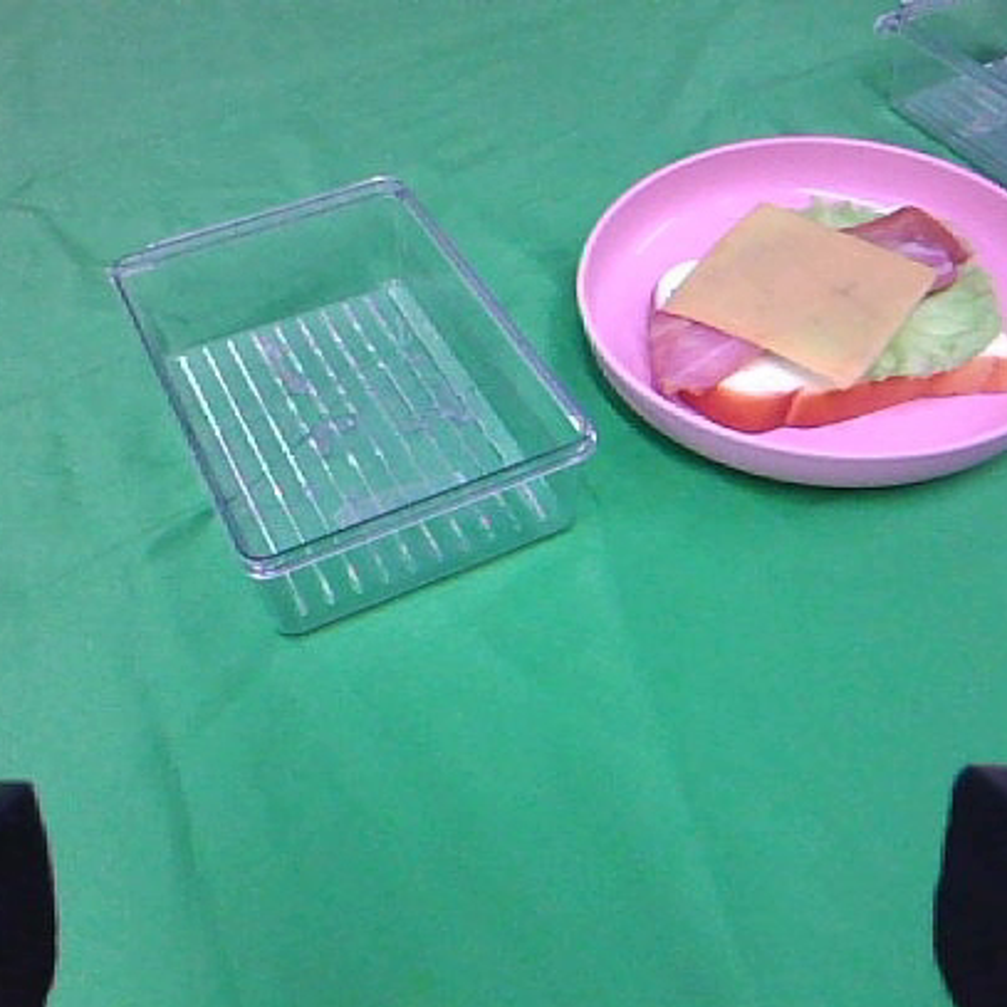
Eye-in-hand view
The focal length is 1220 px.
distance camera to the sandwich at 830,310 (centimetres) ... 50
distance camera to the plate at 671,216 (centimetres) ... 57
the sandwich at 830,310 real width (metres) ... 0.14
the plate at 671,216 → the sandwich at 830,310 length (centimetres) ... 10
